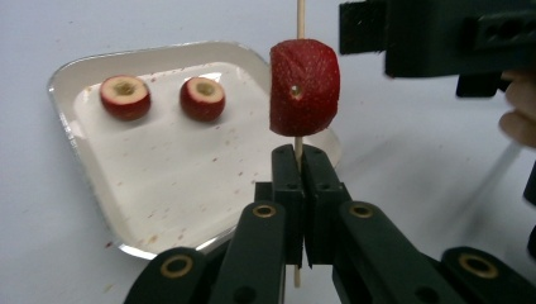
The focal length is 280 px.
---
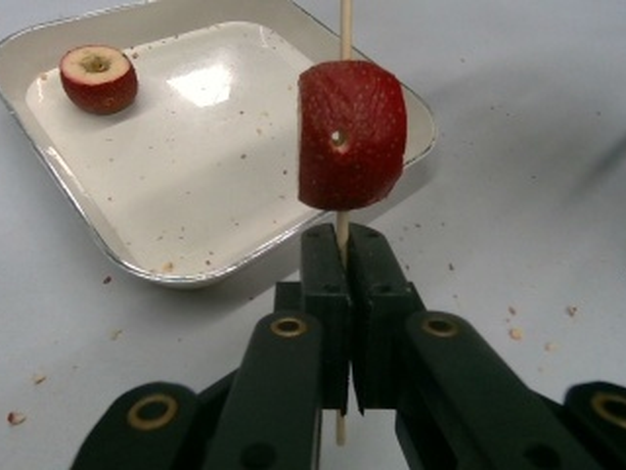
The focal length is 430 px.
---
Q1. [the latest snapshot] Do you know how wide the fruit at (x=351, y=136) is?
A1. 0.8 in

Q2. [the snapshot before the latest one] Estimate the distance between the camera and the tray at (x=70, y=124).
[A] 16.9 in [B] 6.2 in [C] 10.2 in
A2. [B] 6.2 in

